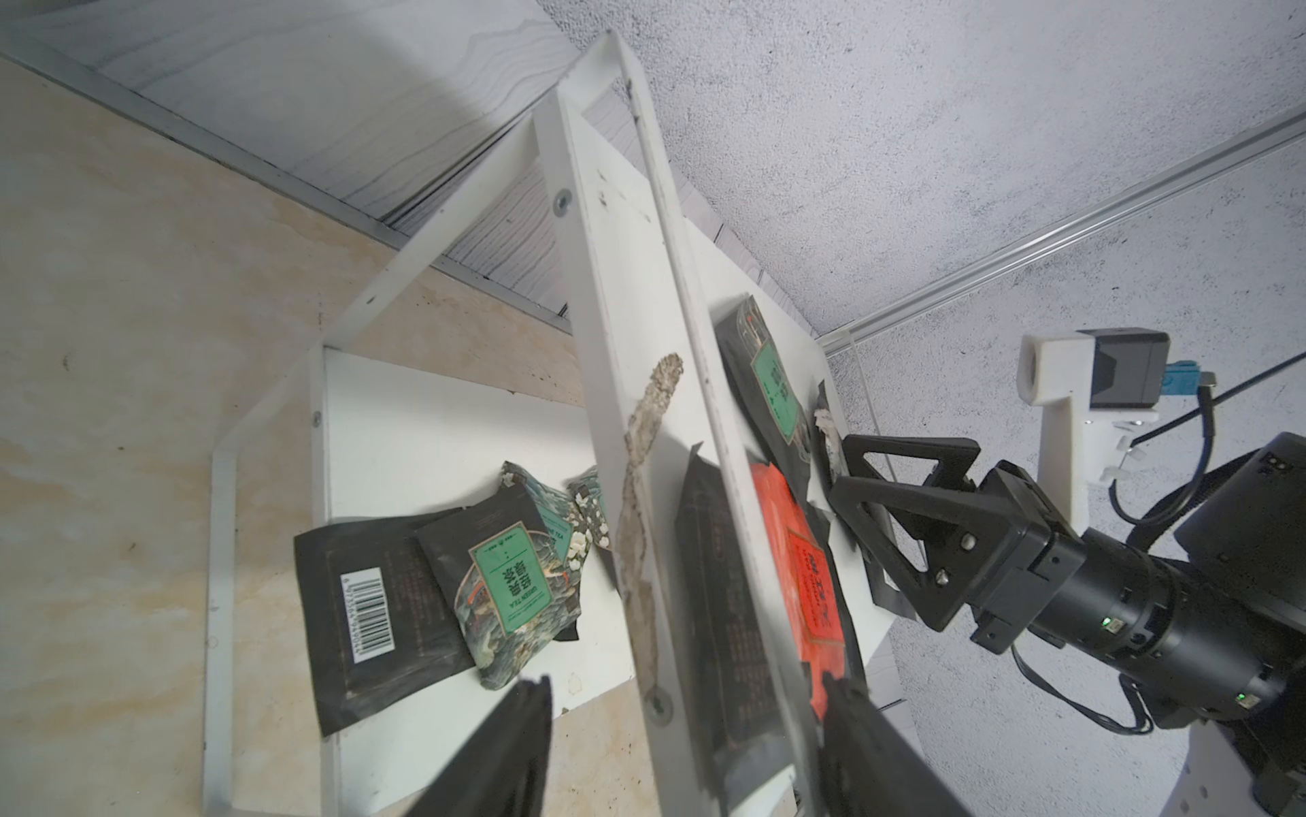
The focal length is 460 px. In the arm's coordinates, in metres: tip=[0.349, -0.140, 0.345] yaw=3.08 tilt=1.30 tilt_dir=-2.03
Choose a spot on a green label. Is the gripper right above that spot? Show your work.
Green label: at (505, 557)
Going straight down, the gripper lands at: (657, 694)
Offset right in the image ~ 0.056 m (as if seen from straight overhead; perspective puts the point's pixel left of the landing spot)
Offset up in the image ~ 0.083 m
Image right, in the arm's axes = (cos(yaw), sin(yaw)) = (cos(3.08), sin(3.08)) = (-0.998, 0.062)
Image up, in the arm's axes = (-sin(yaw), cos(yaw)) = (-0.062, -0.998)
Move = offset right * image right + offset up * image up = 0.056 * (-0.998, 0.062) + 0.083 * (-0.062, -0.998) = (-0.061, -0.079) m
New position = tip + move = (0.349, -0.140) + (-0.061, -0.079) = (0.288, -0.219) m
Distance to move = sqrt((-0.061)**2 + (-0.079)**2) = 0.100 m
Lined up (within 0.02 m)? 0.100 >= 0.02, so no
